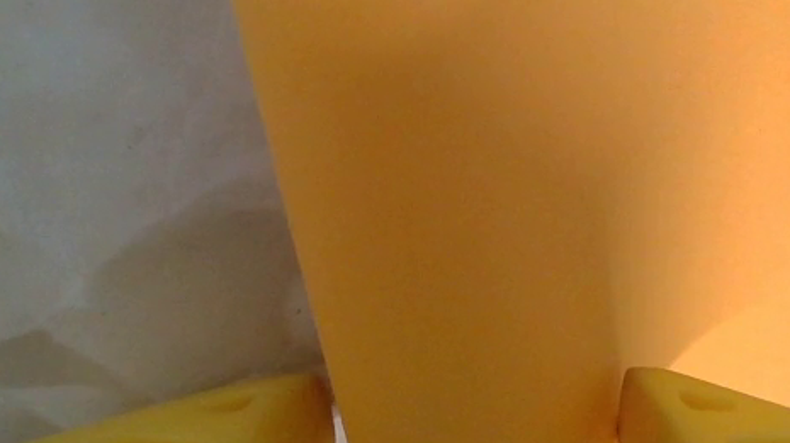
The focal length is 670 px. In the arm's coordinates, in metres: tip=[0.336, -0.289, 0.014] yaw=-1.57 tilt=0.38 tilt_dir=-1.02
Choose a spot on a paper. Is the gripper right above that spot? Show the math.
Paper: pixel (539, 48)
Where the gripper would land: (465, 398)
Offset right in the picture ~ 0.009 m
Offset up in the picture ~ 0.049 m
Picture right, in the arm's axes = (cos(yaw), sin(yaw)) = (cos(-1.57), sin(-1.57)) = (0.001, -1.000)
Picture up, in the arm's axes = (-sin(yaw), cos(yaw)) = (1.000, 0.001)
Move = offset right * picture right + offset up * picture up = 0.009 * (0.001, -1.000) + 0.049 * (1.000, 0.001) = (0.049, -0.009) m
Goal = tip + move = (0.336, -0.289) + (0.049, -0.009) = (0.385, -0.298) m
Length of the move = sqrt(0.049**2 + (-0.009)**2) = 0.050 m
Lined up (within 0.02 m)? 0.050 >= 0.02, so no
